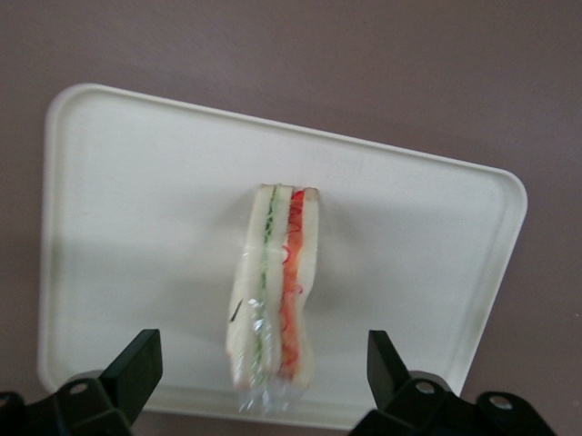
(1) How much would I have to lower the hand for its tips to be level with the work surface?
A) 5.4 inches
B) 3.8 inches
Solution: A)
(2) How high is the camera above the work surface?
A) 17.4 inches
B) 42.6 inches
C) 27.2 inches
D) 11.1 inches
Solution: D)
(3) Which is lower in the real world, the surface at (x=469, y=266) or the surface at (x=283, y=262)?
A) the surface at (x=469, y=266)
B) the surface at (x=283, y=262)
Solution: A)
